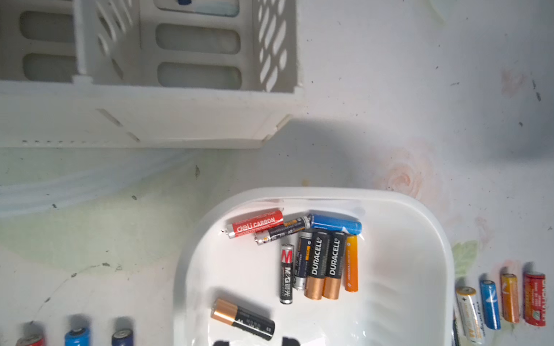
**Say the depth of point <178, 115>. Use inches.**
The camera is 4.2 in from point <178, 115>.

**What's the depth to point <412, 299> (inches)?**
Somewhere near 6.8 in.

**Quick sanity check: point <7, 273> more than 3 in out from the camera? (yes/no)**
yes

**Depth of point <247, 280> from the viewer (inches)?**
Estimated at 7.0 in.

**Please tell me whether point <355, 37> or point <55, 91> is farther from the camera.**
Point <355, 37> is further away.

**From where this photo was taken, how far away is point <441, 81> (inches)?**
9.3 in.

